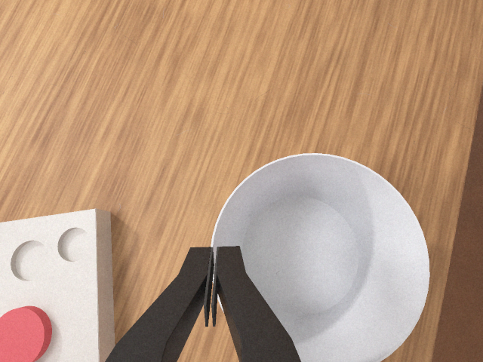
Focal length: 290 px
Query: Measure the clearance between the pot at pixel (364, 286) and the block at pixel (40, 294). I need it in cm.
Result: About 10.7 centimeters
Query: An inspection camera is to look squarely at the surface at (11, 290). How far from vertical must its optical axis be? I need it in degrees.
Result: About 0°
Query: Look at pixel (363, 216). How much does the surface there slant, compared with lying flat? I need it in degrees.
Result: About 80°
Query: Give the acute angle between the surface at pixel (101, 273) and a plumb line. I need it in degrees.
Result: About 0°
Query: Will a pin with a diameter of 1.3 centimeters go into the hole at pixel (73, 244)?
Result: Yep
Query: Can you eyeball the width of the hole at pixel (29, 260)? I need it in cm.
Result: About 3.1 centimeters
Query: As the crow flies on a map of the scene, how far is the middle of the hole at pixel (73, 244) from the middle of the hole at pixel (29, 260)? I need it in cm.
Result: About 3.7 centimeters
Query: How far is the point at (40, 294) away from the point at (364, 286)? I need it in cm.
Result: About 24.7 centimeters
